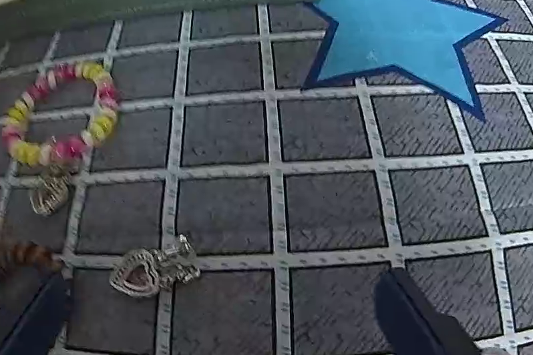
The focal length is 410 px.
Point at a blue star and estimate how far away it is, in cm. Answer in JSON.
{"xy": [388, 24], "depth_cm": 20.0}
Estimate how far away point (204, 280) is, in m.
0.147
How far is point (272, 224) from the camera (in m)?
0.154
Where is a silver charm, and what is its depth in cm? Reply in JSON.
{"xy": [143, 273], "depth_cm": 15.0}
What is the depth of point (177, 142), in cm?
18.1
